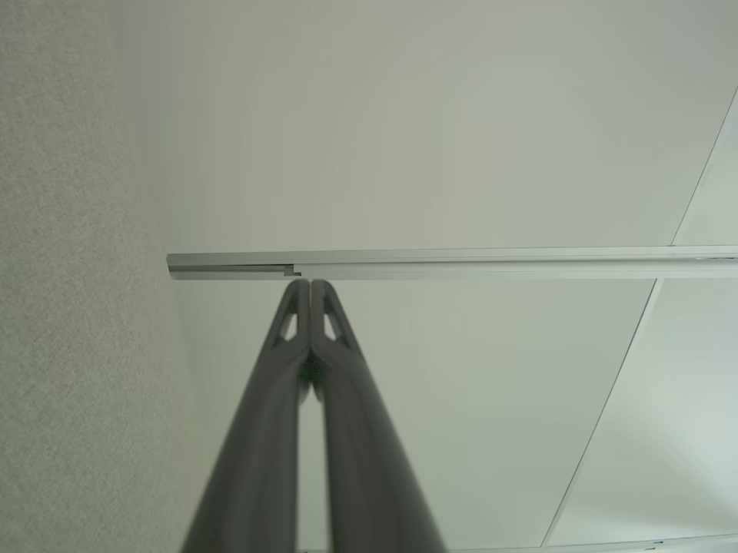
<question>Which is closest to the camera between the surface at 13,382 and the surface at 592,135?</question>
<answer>The surface at 13,382.</answer>
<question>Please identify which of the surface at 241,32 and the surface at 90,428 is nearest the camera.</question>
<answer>The surface at 90,428.</answer>
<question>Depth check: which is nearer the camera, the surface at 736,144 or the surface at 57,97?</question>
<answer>The surface at 57,97.</answer>
